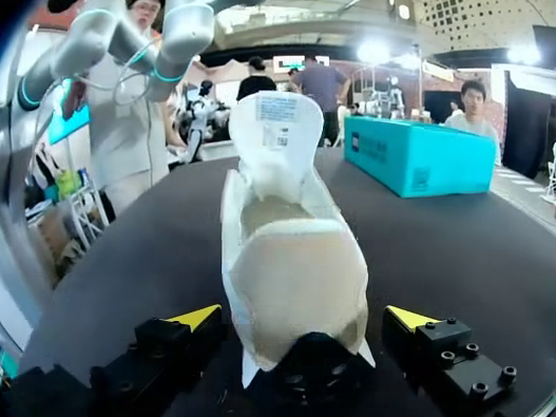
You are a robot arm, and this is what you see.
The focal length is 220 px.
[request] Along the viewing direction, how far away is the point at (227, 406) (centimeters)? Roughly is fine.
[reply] Roughly 10 centimeters.
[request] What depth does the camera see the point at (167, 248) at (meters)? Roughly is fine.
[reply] Roughly 0.30 meters.
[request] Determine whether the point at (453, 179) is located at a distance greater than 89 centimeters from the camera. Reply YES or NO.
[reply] NO.
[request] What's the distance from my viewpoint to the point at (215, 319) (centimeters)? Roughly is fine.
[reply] Roughly 10 centimeters.
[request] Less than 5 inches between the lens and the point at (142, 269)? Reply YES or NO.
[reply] NO.
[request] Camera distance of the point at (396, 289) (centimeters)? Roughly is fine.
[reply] Roughly 18 centimeters.
